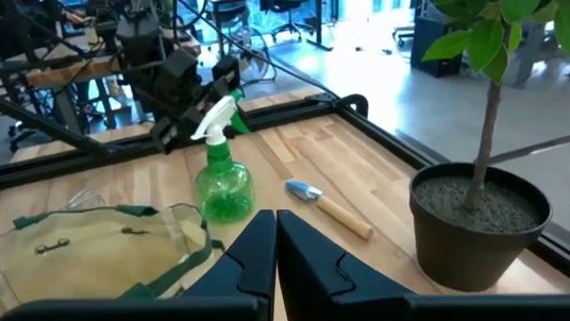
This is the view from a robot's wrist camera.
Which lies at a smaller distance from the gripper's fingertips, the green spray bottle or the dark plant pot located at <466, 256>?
the dark plant pot
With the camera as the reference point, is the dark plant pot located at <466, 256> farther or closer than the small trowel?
closer
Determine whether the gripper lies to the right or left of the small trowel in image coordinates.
left
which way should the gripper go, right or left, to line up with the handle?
right
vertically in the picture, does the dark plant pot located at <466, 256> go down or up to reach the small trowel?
up
